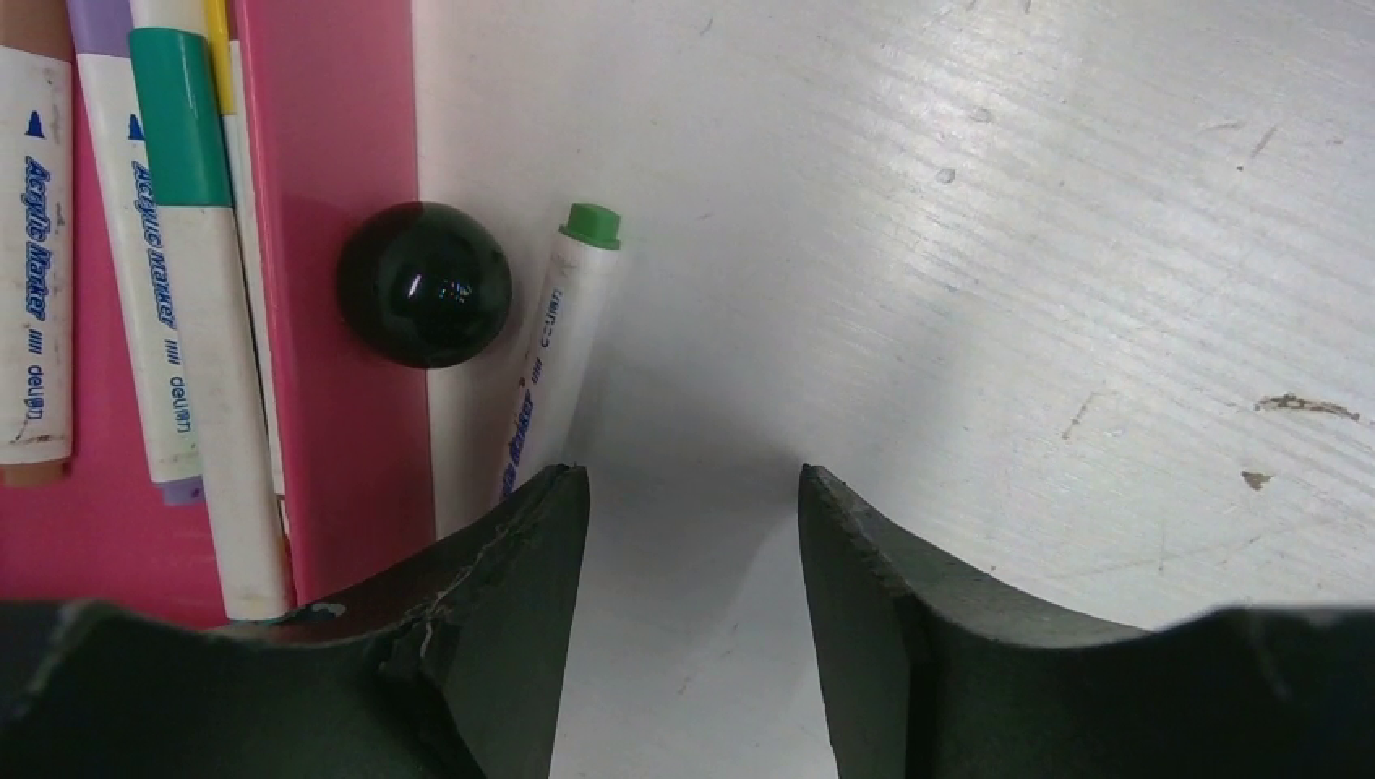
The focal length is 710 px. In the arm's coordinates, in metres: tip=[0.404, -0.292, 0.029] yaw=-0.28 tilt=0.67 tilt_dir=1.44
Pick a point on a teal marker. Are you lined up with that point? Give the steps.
Teal marker: pixel (169, 52)
Going straight down, the gripper lands at: (694, 472)
Gap right in the image ~ -0.092 m
Gap up in the image ~ 0.084 m
Image right, in the arm's axes = (cos(yaw), sin(yaw)) = (cos(-0.28), sin(-0.28)) = (0.961, -0.276)
Image up, in the arm's axes = (-sin(yaw), cos(yaw)) = (0.276, 0.961)
Move = gap right * image right + gap up * image up = -0.092 * (0.961, -0.276) + 0.084 * (0.276, 0.961) = (-0.065, 0.106) m
New position = tip + move = (0.404, -0.292) + (-0.065, 0.106) = (0.339, -0.186) m
Length of the move = sqrt((-0.065)**2 + 0.106**2) = 0.124 m
Lined up (within 0.02 m)? 0.124 >= 0.02, so no
